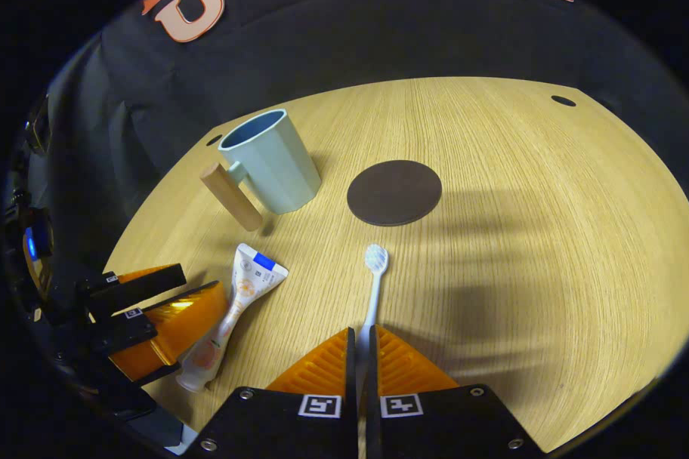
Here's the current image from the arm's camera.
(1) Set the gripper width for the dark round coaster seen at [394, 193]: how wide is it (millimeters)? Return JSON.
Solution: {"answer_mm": 83}
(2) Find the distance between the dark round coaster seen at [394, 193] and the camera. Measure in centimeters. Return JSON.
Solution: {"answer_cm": 20.5}
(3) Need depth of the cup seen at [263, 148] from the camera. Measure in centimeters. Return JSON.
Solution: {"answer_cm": 17.2}
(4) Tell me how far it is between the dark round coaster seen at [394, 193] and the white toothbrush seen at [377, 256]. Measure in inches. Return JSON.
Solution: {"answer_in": 2.8}
